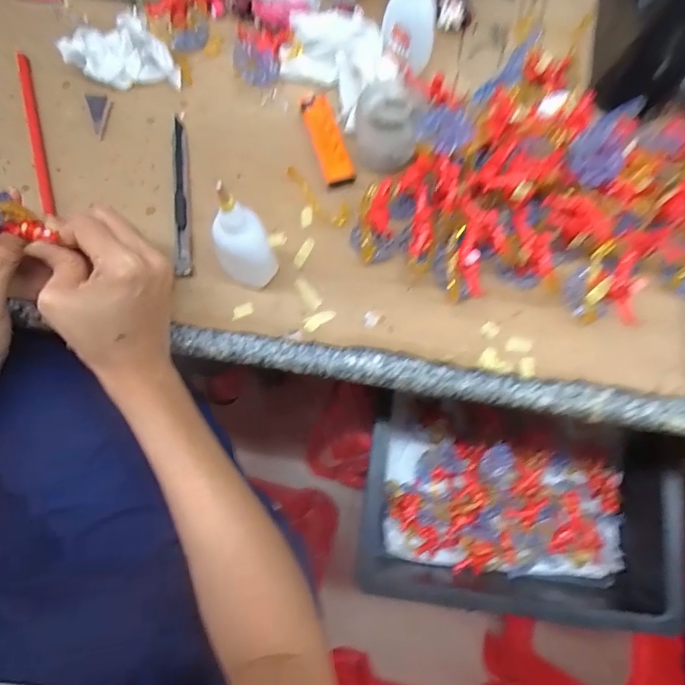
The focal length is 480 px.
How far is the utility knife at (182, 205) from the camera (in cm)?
37.2
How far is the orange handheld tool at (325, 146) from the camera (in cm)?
37.5
